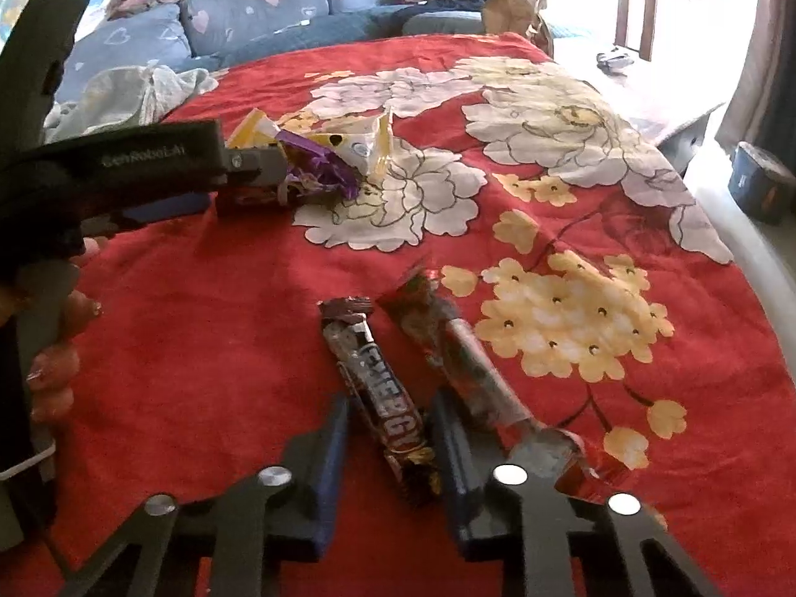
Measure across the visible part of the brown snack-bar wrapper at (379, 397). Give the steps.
True size ≈ 1.5 cm
Edges: (360, 406), (404, 387)
Size in pixels = sqrt((404 - 360)^2 + (406 - 387)^2) = 48 px
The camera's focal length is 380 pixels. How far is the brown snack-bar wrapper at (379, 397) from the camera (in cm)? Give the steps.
Depth = focal length * true size / size in pixels = 380 * 1.5 / 48 = 11.9 cm
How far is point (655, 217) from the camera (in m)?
0.168
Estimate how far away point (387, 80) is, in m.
0.338
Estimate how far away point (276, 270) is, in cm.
17.0
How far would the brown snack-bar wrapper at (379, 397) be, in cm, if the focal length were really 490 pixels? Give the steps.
Depth = focal length * true size / size in pixels = 490 * 1.5 / 48 = 15.3 cm
